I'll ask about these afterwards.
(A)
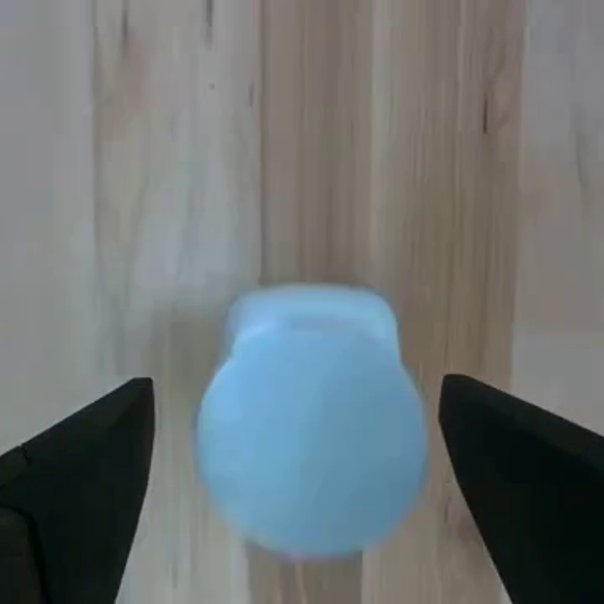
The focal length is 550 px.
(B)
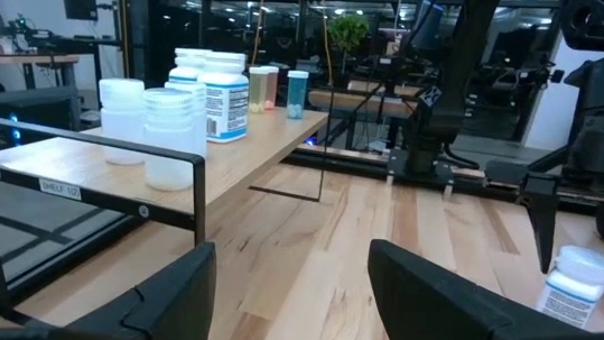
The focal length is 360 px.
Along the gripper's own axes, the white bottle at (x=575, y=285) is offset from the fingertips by 11 inches to the right, 5 inches down and 7 inches forward.
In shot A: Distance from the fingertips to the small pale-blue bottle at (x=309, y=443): 1 inch.
